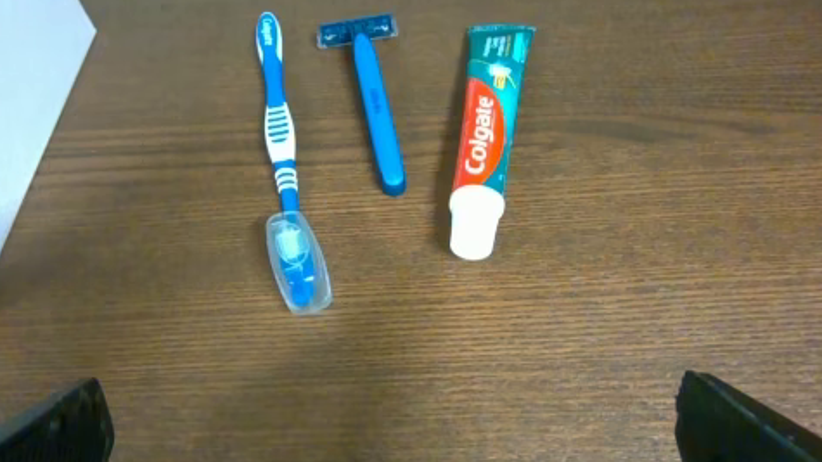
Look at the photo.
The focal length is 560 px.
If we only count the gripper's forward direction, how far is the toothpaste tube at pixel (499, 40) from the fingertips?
Around 22.1 cm forward.

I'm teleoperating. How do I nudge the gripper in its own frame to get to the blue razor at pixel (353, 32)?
The blue razor at pixel (353, 32) is 1.4 cm left, 3.0 cm up and 24.1 cm forward.

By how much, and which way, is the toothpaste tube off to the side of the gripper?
6.0 cm right to line up with the toothpaste tube.

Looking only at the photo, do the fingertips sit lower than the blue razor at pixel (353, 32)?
Yes.

